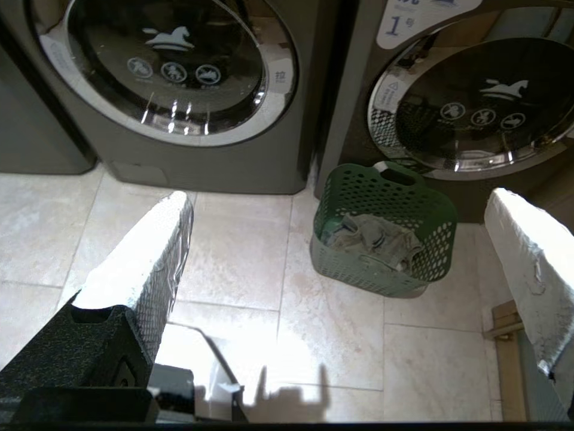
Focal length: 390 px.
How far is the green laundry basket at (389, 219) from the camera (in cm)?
122.0
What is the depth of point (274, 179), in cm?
128.3
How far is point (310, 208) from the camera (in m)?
1.39
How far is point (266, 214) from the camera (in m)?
1.36
